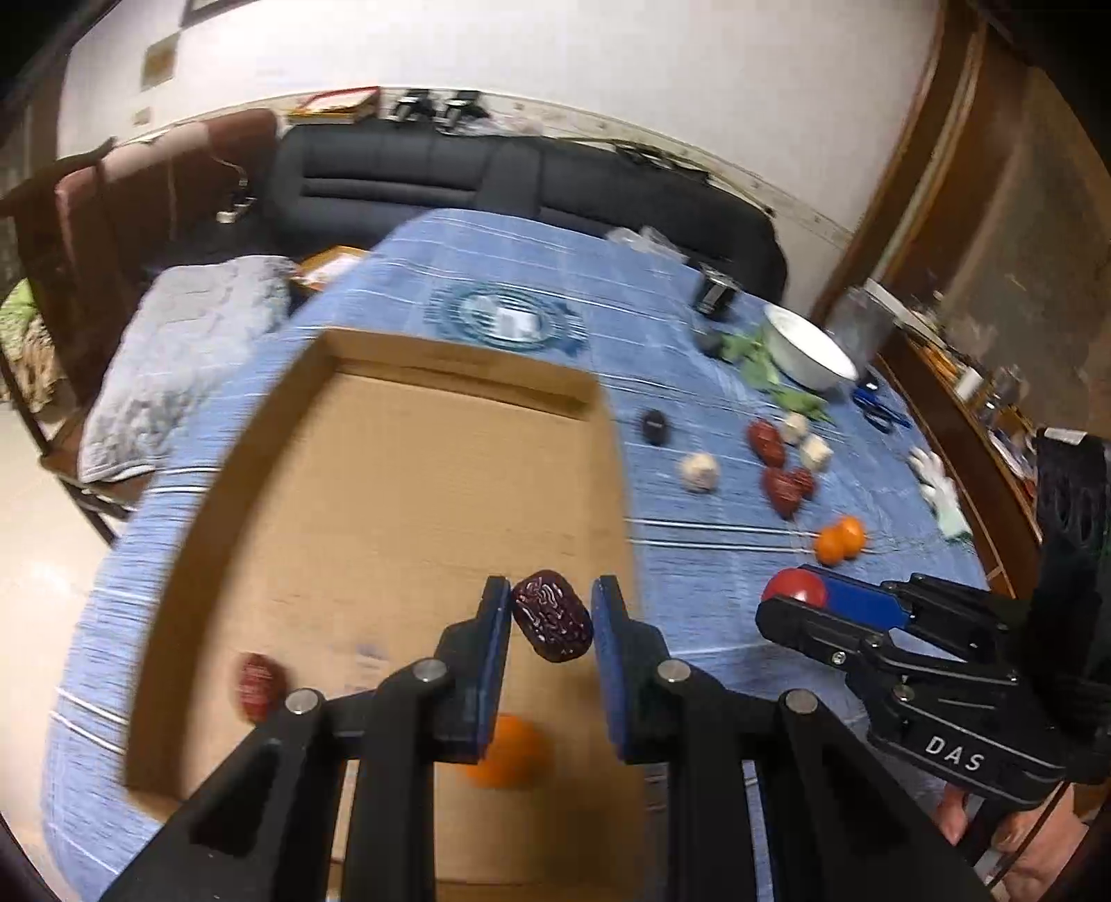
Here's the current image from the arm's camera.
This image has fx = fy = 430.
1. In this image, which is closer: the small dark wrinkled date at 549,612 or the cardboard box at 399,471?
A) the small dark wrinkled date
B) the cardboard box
A)
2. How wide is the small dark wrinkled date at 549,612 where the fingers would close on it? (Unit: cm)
1.8 cm
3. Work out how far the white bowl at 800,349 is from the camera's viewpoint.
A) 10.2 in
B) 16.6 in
B)
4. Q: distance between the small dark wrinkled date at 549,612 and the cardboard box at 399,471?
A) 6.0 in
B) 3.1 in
A)
